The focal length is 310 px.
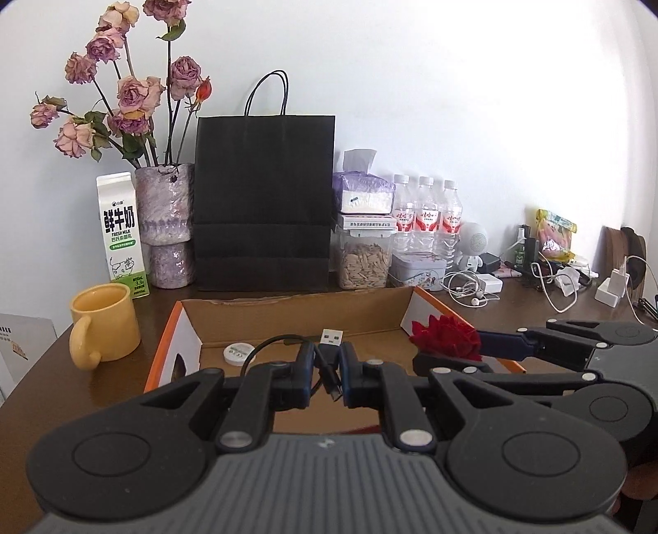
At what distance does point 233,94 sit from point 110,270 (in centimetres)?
42.3

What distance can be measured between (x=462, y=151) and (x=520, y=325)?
1.398ft

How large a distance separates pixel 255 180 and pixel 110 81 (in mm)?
462

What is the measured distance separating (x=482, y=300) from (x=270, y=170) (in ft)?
1.562

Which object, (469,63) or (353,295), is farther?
(469,63)

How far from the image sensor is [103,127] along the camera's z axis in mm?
411

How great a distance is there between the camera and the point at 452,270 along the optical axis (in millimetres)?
707

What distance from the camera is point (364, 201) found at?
0.524 metres

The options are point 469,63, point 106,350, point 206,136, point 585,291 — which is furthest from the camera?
point 585,291

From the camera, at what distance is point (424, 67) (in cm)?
56.6

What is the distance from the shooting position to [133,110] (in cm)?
34.8

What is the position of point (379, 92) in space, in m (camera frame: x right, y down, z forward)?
(0.113, -0.396, 0.577)

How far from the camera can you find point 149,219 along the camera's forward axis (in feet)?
1.591

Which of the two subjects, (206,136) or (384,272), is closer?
(206,136)

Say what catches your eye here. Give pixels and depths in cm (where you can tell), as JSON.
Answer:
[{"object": "box", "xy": [296, 316], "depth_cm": 39.6}, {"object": "cable", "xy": [329, 349]}]

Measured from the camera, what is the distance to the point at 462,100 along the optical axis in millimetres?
602

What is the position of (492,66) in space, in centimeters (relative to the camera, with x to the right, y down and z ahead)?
(43.1, -54.0, 57.5)

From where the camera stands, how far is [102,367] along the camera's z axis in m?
0.304
